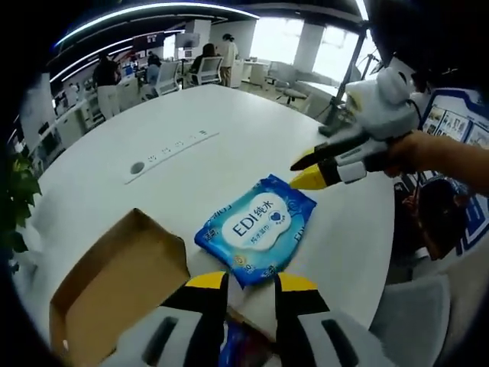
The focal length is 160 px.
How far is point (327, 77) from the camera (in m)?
2.68
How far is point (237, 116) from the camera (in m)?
0.52
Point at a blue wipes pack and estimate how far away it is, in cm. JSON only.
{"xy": [254, 235], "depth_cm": 21.4}
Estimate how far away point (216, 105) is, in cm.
58.1
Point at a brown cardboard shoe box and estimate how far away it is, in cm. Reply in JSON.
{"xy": [133, 267], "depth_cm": 18.2}
